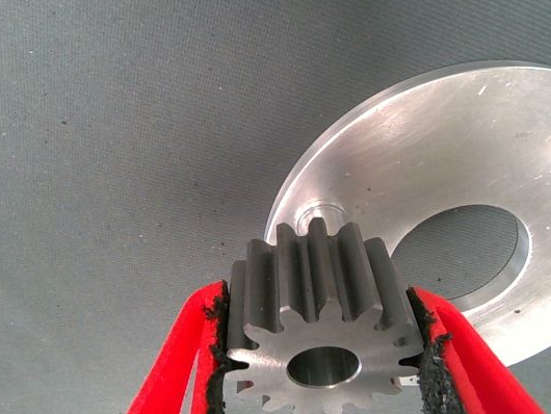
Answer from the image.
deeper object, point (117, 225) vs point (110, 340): point (110, 340)
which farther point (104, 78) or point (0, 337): point (0, 337)
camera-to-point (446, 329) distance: 7.7cm
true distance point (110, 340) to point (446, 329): 13.5cm
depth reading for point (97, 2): 10.0cm
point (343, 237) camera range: 8.8cm
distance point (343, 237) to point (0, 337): 15.0cm
